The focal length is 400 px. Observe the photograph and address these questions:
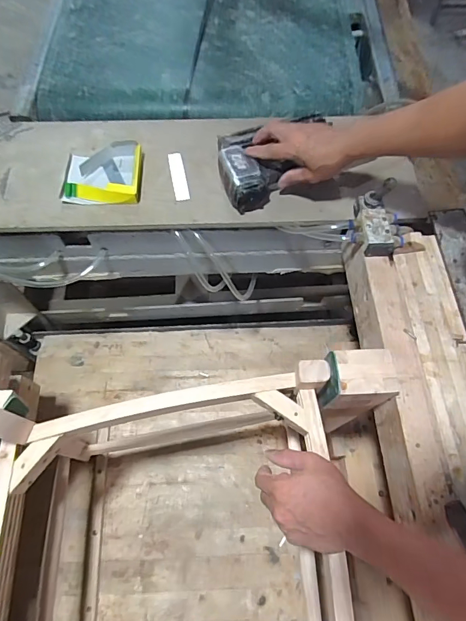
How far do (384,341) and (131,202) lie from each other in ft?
1.56

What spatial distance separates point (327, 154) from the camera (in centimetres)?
60.7

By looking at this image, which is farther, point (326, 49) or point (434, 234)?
point (326, 49)

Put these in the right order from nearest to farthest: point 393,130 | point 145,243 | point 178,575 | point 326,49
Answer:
point 393,130 < point 145,243 < point 178,575 < point 326,49

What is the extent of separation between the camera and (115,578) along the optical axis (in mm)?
819

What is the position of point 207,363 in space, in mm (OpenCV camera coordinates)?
(-66, 133, 1016)

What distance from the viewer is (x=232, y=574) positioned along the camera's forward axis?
82.9cm

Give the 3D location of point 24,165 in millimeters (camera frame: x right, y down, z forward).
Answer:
(-387, -269, 747)

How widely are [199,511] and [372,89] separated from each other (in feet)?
3.59

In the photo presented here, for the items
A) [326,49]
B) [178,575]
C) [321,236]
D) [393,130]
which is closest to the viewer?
[393,130]

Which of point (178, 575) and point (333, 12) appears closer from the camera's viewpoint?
point (178, 575)

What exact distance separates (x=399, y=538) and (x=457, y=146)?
0.44 meters

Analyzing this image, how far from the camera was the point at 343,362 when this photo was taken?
543mm

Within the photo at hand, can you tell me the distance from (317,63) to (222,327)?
723 millimetres

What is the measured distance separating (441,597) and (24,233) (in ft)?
2.44

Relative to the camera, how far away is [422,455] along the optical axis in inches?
20.26

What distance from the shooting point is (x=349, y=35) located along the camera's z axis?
1.12 metres

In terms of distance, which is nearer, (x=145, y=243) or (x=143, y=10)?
(x=145, y=243)

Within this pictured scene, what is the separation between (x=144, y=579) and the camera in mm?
821

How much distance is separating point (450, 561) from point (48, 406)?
87.0cm

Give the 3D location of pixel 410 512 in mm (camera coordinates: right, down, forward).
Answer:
(227, 258, 514)

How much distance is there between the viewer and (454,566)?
0.37m

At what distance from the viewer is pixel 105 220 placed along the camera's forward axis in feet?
2.24
